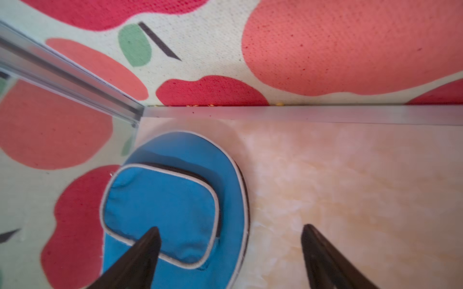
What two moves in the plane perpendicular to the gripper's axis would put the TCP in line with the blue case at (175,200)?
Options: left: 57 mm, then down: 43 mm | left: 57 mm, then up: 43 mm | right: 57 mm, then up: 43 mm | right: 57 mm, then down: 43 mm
left: 57 mm, then down: 43 mm
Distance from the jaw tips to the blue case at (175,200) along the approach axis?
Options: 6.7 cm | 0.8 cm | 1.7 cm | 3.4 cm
6.7 cm
